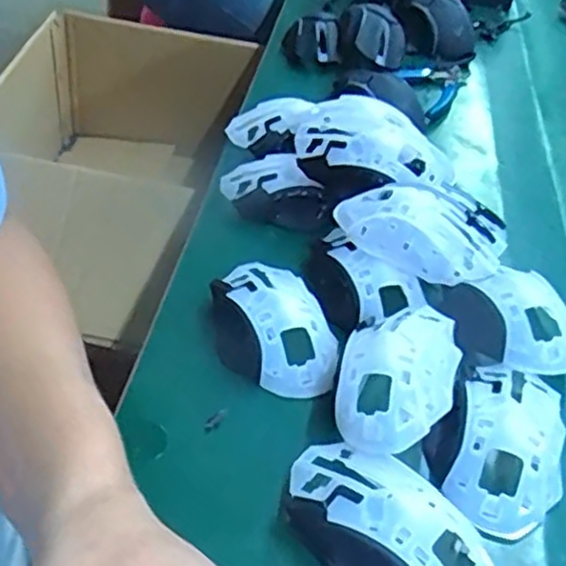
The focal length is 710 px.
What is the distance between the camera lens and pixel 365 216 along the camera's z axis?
50.6cm

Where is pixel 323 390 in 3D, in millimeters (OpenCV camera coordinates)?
(25, 68, 446)

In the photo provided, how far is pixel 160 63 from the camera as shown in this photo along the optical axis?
1.116 metres

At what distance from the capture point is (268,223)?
1.890ft

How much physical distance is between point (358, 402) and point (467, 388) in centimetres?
7.0

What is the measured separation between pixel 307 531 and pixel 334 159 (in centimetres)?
29.3

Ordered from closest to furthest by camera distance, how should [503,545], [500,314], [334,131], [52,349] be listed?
[52,349] < [503,545] < [500,314] < [334,131]

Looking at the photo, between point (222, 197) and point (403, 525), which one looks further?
point (222, 197)

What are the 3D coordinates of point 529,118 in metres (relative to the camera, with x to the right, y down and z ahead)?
(0.253, -0.168, 0.753)

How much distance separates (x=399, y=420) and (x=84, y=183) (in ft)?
1.677

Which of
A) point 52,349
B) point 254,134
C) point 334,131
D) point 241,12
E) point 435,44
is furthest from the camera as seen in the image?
point 241,12

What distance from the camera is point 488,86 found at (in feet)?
2.630

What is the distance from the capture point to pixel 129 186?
76.5 centimetres

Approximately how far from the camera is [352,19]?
0.804 metres

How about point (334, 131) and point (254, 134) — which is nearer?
point (334, 131)

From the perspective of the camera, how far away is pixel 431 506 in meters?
0.358

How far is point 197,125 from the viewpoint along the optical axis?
1.117 metres

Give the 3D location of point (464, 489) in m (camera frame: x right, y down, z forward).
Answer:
(0.099, 0.114, 0.392)

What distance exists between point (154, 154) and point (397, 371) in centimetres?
83.1

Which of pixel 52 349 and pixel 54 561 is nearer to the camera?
pixel 54 561

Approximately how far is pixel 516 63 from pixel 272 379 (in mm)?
596

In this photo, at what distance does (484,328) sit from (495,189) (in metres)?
0.230

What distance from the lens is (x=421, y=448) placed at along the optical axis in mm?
419
